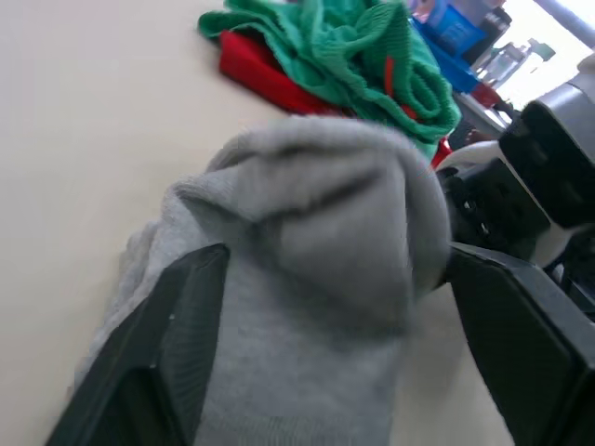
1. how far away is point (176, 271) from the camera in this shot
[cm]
Roughly 7.9 centimeters.
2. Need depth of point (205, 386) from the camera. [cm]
It's about 7.5 centimeters away.
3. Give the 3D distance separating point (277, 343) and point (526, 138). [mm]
114 millimeters
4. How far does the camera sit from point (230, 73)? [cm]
Point (230, 73) sits about 24.1 centimeters away.
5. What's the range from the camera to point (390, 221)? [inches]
Looks like 3.2 inches.
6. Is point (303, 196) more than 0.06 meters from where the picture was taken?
Yes
